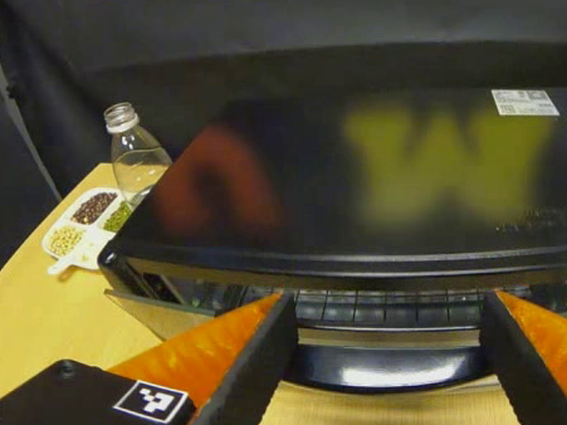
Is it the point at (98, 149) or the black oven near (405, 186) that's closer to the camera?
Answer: the black oven near (405, 186)
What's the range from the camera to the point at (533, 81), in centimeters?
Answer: 40.7cm
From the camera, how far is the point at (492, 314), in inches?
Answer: 4.9in
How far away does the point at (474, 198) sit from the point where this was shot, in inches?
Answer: 6.5in
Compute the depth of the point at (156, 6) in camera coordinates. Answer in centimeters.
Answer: 48.8cm
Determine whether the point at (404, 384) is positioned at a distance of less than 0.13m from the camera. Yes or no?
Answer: no
